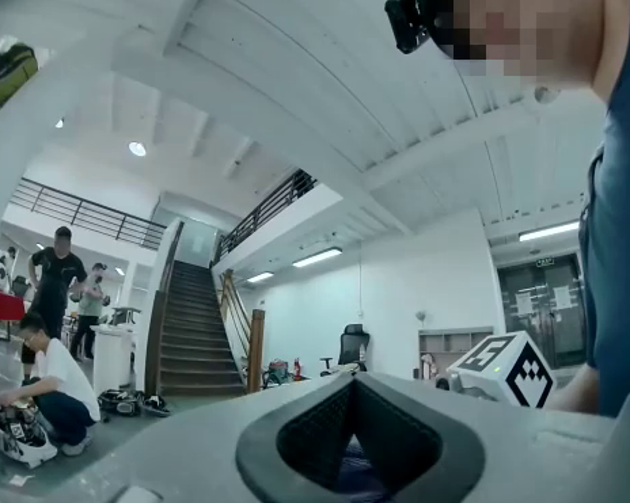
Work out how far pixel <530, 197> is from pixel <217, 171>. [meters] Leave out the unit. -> 8.517
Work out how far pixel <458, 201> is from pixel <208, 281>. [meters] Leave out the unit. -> 5.917
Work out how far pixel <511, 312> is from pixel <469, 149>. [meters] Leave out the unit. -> 3.991
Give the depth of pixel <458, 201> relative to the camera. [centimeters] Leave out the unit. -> 221.0
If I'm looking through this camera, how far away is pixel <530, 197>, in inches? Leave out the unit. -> 69.8
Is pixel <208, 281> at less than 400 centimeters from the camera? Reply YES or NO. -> NO.
